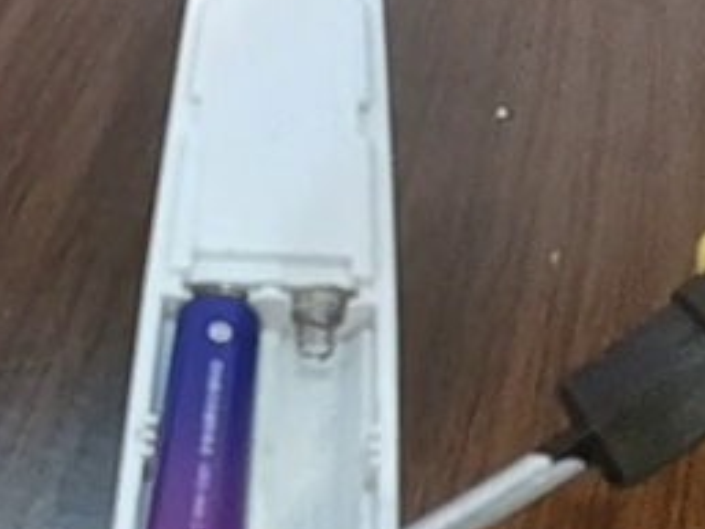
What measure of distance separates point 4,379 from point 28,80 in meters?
0.055

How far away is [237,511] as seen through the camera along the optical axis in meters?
0.088

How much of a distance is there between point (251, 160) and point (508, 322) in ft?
0.156

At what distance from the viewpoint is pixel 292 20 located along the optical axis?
130 mm

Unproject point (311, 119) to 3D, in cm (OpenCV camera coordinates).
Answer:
(-0.5, -1.9, 12.0)

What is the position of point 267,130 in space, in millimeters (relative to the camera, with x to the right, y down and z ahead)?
(-11, -17, 118)

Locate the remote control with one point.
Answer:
(275, 80)

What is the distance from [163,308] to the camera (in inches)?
4.10

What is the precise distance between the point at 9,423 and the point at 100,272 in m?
0.026

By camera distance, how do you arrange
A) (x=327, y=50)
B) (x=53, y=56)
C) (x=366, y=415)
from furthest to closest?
(x=53, y=56), (x=327, y=50), (x=366, y=415)

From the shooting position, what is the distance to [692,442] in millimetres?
79

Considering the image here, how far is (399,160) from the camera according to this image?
0.492 feet

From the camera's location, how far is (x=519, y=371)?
133 mm

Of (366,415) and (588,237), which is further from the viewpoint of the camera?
(588,237)

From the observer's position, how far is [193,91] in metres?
0.121

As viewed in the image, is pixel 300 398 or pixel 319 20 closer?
pixel 300 398

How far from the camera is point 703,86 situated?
178 mm

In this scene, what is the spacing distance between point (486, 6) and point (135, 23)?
6.9cm
